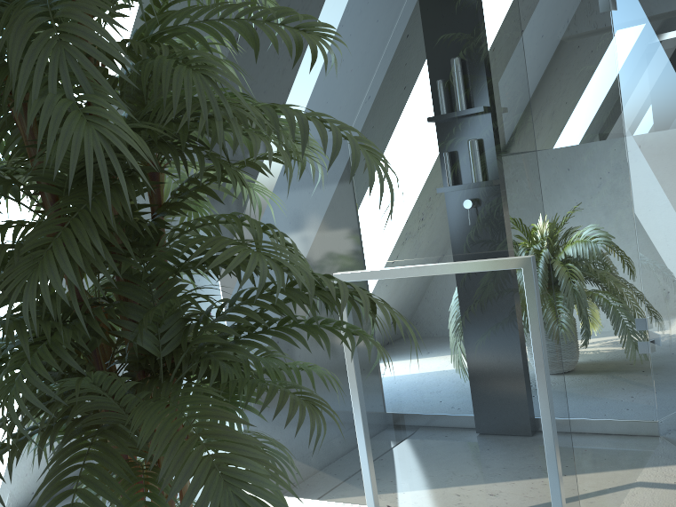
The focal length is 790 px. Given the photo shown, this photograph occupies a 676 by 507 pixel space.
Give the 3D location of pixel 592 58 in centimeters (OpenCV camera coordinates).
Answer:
(96, -74, 302)

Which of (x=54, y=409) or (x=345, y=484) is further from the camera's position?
(x=345, y=484)

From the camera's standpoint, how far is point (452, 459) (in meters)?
2.42

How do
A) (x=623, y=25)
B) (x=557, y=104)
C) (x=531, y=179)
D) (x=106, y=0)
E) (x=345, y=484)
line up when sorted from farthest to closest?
(x=557, y=104) → (x=623, y=25) → (x=345, y=484) → (x=531, y=179) → (x=106, y=0)

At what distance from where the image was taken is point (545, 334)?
7.24 ft

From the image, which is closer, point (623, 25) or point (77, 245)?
point (77, 245)

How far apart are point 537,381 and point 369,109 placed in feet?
3.12

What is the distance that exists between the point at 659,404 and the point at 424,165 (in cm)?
145

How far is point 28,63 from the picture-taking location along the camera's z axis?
3.31 feet

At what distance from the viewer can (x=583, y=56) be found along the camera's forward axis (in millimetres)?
3033

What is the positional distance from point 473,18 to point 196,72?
134 centimetres

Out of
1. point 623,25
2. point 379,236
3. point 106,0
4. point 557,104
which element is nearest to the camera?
point 106,0

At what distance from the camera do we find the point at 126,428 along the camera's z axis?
1313 mm

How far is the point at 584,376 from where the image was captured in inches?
126

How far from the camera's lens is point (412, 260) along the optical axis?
7.89ft

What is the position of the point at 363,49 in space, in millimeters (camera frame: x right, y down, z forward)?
(78, -619, 2402)

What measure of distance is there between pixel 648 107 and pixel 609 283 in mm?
707

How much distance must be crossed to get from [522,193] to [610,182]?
3.30 feet

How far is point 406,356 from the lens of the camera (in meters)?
2.46

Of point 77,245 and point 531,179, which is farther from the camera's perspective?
point 531,179

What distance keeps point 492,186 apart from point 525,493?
0.90m

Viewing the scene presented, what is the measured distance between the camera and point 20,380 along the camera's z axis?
1150 millimetres

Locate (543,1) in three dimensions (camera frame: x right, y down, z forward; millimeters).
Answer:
(797, -980, 3088)
